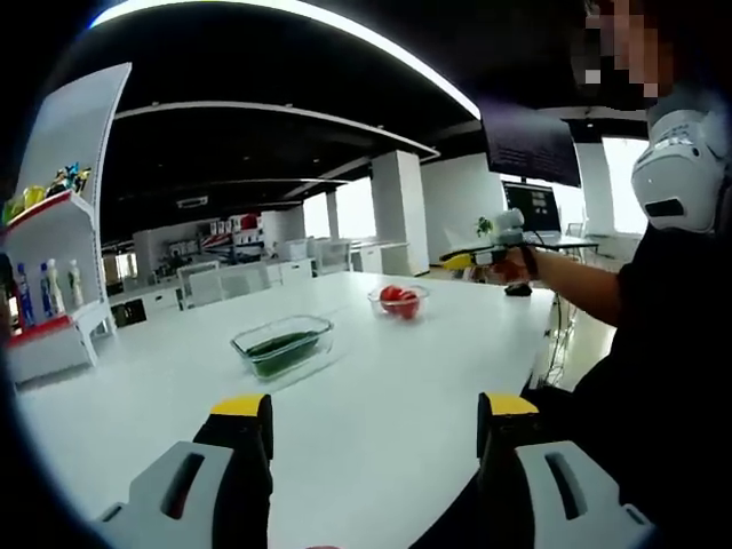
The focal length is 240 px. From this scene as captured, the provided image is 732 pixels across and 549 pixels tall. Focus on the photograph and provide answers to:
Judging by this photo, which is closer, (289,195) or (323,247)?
(323,247)

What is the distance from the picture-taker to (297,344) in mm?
397

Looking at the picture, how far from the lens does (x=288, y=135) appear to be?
10.924 ft

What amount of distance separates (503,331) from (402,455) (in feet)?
1.235

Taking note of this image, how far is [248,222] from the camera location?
566.1cm

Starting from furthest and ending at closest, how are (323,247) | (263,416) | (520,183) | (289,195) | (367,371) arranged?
(289,195), (323,247), (520,183), (367,371), (263,416)

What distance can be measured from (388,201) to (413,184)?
61.3 centimetres

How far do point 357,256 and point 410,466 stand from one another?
3118 millimetres

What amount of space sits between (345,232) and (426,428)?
5843 mm

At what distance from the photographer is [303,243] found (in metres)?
2.859

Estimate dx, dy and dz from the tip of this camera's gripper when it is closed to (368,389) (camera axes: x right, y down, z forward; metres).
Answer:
(-0.005, 0.118, 0.220)

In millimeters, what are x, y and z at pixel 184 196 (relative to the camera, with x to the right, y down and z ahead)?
(-4472, -1966, 4184)

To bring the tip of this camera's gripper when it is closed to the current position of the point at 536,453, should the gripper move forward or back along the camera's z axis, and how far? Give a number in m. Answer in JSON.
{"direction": "back", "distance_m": 0.075}

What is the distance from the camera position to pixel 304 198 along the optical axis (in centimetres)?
618.6

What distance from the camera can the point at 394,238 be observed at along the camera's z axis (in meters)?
4.633

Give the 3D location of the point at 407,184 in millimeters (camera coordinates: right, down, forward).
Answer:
(647, -1803, 4354)

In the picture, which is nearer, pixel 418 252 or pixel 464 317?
pixel 464 317

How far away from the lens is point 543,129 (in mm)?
711

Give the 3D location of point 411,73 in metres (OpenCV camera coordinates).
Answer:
(0.451, -2.479, 2.115)

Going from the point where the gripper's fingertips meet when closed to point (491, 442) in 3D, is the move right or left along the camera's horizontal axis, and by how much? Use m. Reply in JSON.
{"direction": "right", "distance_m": 0.045}

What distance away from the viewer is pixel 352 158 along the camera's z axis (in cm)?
465.9

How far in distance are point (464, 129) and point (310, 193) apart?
419.7cm

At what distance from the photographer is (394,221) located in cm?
454.7

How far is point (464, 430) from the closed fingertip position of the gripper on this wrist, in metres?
0.200

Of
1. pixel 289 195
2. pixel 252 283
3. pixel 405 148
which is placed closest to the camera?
pixel 252 283

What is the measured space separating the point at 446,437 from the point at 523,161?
38.39 inches
